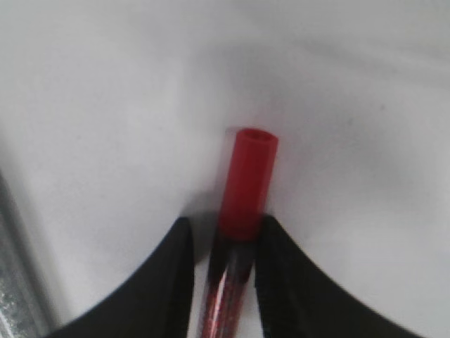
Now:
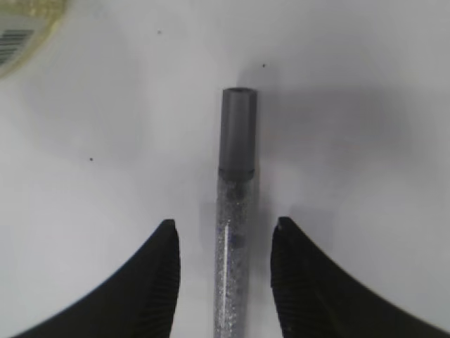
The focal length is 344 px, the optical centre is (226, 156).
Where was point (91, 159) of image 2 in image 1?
out of view
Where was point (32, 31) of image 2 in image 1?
out of view
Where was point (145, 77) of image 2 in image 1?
out of view
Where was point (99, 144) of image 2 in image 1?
out of view
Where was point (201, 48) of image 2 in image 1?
out of view
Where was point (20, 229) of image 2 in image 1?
out of view
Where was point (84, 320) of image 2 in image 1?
on the gripper
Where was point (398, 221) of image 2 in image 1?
[173, 211]
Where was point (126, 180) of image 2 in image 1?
out of view
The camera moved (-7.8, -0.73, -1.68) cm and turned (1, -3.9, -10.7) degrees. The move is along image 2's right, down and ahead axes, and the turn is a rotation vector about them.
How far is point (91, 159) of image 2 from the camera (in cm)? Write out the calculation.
Same point in image 1: out of view, so can't triangulate
Depth ≈ 14.4 cm
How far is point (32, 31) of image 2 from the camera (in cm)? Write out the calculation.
Same point in image 1: out of view, so can't triangulate
Depth ≈ 12.5 cm
